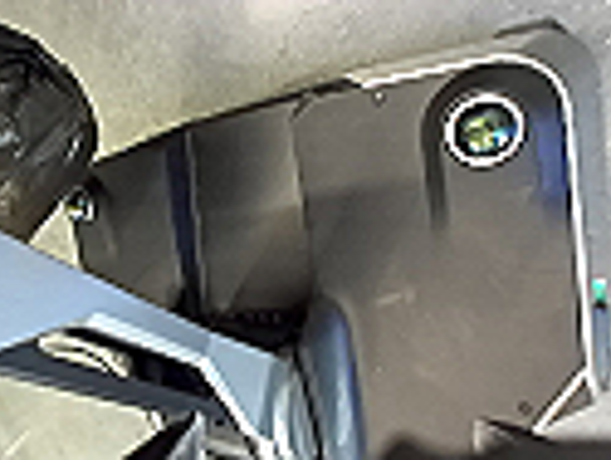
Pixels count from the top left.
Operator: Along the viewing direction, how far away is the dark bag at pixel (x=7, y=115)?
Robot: 0.380 metres
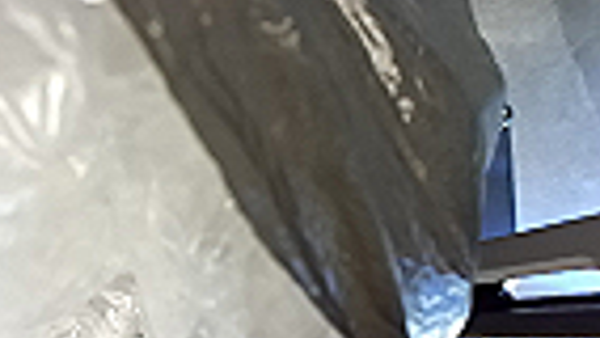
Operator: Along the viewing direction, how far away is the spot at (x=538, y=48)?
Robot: 1.198 metres
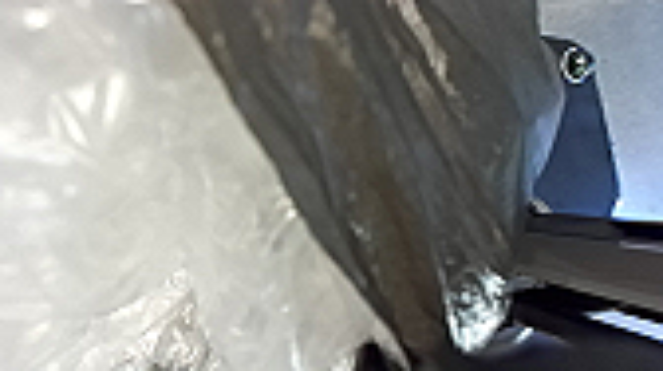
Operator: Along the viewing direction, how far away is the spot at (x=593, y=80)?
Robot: 0.543 metres
